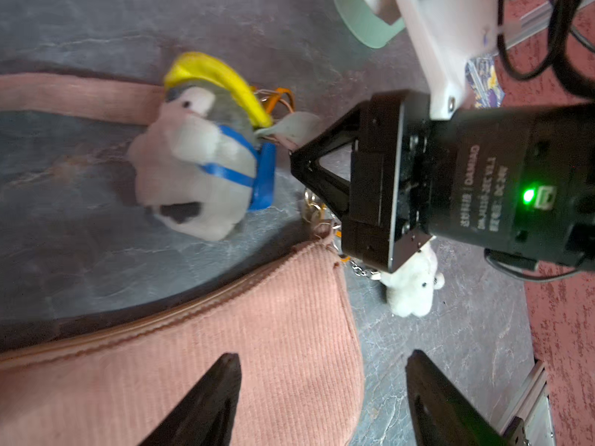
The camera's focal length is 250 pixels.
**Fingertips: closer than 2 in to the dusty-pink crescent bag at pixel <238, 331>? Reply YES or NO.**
NO

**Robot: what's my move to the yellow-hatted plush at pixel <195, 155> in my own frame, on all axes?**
2.2 in left, 2.4 in up, 2.0 in forward

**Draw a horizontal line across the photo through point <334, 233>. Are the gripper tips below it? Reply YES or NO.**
YES

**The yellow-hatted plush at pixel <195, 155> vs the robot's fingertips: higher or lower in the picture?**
higher

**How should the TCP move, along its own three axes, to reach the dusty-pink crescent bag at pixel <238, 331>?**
2.0 in left, 1.5 in down, 1.8 in forward

